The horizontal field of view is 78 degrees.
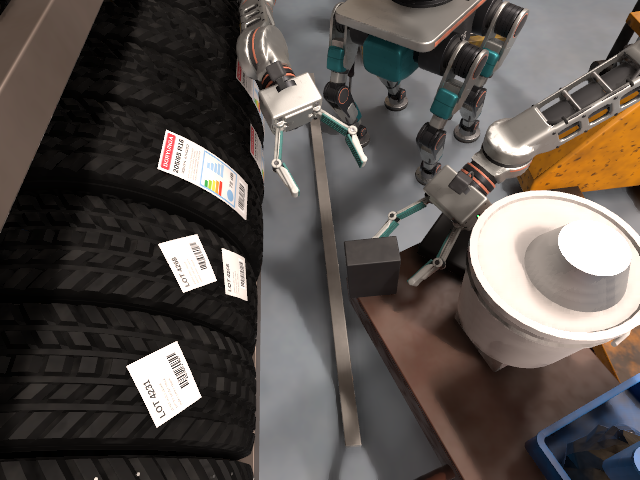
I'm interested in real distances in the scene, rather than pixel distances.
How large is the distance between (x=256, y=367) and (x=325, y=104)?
1.164 meters

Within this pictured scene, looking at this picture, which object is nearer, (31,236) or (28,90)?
(28,90)

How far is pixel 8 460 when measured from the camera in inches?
17.88

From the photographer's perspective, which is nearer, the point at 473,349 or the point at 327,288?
the point at 473,349

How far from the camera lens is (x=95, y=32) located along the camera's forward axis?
84.0cm

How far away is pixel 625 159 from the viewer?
115.7cm

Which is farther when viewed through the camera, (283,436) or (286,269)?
(286,269)

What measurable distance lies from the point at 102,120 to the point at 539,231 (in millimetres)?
718

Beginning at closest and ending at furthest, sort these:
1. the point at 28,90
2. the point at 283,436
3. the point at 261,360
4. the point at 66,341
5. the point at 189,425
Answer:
1. the point at 28,90
2. the point at 66,341
3. the point at 189,425
4. the point at 283,436
5. the point at 261,360

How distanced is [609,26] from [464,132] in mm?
1001

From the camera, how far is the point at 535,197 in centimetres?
53.9

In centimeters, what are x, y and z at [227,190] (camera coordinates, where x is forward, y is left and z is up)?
(79.7, 18.6, 9.9)

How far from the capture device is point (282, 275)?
128.0 cm

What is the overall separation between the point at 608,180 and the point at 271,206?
1094 millimetres

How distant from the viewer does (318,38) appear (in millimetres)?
1987

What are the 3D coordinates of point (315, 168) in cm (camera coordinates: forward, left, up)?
(146.9, 1.7, 26.5)

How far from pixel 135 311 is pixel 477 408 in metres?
0.553

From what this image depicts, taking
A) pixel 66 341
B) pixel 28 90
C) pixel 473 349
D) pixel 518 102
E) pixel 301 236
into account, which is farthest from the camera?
pixel 518 102

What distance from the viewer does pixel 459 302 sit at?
62.7cm

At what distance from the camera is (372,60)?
1.110 m

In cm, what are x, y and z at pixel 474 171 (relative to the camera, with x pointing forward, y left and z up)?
(65.4, -25.5, 11.3)

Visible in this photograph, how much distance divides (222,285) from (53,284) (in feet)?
0.869

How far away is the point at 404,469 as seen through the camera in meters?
0.958
